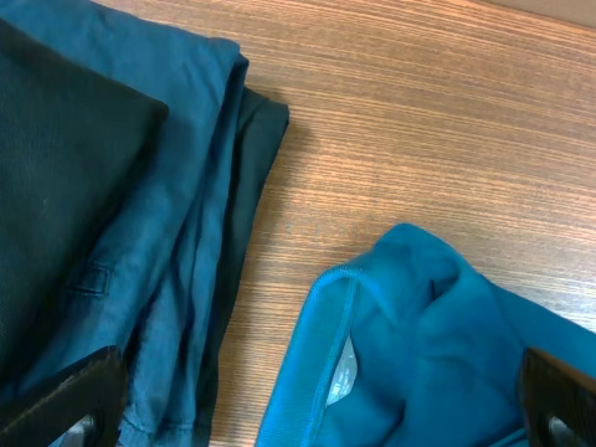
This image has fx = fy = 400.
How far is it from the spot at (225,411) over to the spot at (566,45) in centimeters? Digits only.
38.0
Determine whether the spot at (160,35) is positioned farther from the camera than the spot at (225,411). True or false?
False
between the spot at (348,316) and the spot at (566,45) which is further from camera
spot at (566,45)
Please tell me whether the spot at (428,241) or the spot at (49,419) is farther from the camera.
spot at (428,241)
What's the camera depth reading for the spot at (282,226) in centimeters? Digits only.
28.3
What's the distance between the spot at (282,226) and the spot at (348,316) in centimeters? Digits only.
7.6
